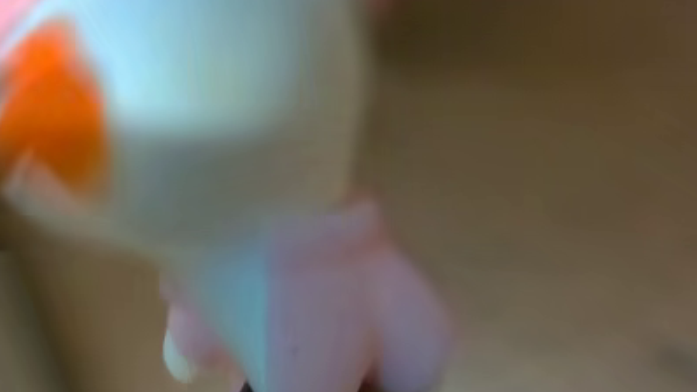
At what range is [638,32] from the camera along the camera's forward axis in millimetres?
253

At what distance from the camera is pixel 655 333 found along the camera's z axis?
0.254 metres

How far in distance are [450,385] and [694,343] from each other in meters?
0.102

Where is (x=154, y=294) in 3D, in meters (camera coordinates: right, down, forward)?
(-0.099, 0.050, 0.282)

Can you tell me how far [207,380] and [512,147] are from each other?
0.602 ft

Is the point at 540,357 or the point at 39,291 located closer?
the point at 540,357

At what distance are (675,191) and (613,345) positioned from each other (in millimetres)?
70

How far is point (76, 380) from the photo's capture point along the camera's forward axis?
28.8 centimetres

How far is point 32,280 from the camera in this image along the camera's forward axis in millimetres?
291

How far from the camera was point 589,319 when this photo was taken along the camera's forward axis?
257 mm

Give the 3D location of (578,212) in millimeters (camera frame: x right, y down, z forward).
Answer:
(99, 7, 257)

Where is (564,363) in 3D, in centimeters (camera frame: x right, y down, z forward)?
(9.4, 7.3, 25.9)

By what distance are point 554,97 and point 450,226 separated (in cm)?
7.2

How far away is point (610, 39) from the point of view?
254 millimetres

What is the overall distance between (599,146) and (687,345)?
91mm

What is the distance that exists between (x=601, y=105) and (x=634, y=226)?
0.054 meters

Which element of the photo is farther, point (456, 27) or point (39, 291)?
point (39, 291)

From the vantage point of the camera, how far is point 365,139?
26.8 centimetres

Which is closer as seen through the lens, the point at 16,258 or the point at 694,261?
the point at 694,261

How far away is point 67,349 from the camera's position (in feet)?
0.947

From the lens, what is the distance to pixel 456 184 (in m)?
0.263
